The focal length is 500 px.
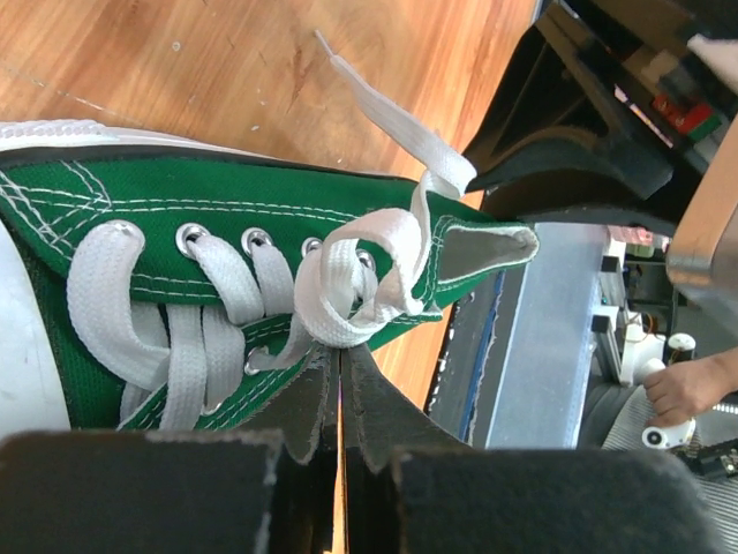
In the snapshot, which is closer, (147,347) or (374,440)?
(374,440)

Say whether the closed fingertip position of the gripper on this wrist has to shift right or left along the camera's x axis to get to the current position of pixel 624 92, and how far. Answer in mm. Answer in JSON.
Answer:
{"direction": "right", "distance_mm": 87}

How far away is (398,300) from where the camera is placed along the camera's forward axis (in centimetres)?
11.7

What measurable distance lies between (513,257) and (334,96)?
0.109 meters

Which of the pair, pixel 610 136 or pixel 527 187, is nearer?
pixel 610 136

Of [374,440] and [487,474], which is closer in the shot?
[487,474]

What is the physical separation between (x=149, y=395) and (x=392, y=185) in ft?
0.335

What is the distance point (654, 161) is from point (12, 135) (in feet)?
0.535

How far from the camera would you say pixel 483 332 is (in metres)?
0.409

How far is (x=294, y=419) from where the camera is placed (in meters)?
0.083

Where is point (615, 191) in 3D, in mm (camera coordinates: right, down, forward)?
(91, -32, 188)

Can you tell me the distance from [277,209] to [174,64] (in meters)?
0.062

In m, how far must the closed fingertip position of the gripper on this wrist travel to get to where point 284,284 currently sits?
0.025

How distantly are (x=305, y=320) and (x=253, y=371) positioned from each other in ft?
0.105

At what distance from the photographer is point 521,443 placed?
52.6 cm

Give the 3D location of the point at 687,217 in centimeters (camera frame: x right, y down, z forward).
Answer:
(7.1, -1.3, 11.4)

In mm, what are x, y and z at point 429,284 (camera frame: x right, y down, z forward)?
(20, 3, 170)

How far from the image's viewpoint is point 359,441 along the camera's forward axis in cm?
7.3

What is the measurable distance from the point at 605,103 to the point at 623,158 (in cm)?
1.9

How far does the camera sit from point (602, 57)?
16.3 centimetres

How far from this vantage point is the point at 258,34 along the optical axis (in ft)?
0.608

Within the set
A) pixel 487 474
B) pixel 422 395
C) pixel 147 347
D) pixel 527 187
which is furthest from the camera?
pixel 422 395

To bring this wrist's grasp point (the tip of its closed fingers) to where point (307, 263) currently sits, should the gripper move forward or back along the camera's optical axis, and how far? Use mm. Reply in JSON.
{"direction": "back", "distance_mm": 34}

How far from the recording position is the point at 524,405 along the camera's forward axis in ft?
1.707

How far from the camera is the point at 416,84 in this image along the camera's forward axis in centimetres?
28.8

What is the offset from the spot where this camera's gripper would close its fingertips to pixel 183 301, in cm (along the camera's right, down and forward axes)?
(-4.0, -1.2, -2.1)

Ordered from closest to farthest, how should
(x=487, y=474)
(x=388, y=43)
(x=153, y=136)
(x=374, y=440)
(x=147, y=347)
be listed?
(x=487, y=474) → (x=374, y=440) → (x=147, y=347) → (x=153, y=136) → (x=388, y=43)
